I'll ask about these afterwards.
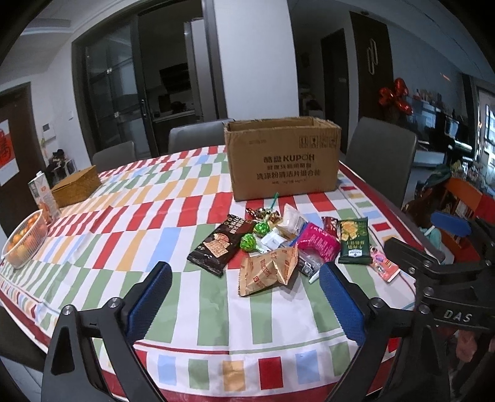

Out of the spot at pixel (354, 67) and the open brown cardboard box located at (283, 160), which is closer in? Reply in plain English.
The open brown cardboard box located at (283, 160), I think.

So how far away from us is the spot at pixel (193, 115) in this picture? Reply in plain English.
About 3.12 m from the camera.

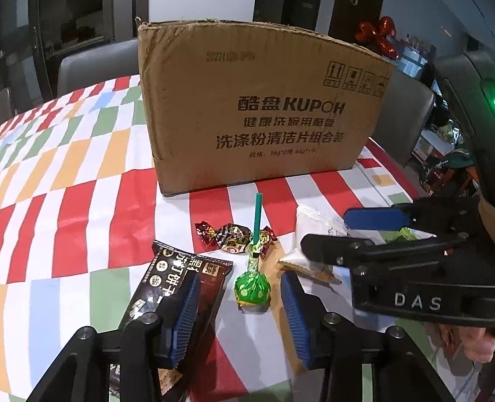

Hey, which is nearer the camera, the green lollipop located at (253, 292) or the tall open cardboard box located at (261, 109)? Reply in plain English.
The green lollipop.

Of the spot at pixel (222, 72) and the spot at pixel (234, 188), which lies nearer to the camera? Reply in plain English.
The spot at pixel (222, 72) sits closer.

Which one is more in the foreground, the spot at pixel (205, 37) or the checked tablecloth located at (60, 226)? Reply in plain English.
It looks like the spot at pixel (205, 37) is nearer.

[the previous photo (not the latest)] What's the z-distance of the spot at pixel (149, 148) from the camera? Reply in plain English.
Roughly 1.62 m.

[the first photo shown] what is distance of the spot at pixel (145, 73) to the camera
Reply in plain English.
That's 2.61 m.

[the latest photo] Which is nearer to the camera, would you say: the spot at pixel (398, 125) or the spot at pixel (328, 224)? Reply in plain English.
That would be the spot at pixel (328, 224).

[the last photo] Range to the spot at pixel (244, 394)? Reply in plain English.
Maybe 0.10 m.

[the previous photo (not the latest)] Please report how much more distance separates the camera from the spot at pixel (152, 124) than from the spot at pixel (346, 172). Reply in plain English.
That's about 1.03 m.

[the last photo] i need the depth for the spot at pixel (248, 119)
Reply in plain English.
Around 0.17 m.

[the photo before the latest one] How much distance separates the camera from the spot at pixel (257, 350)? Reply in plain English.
Roughly 0.16 m from the viewpoint.

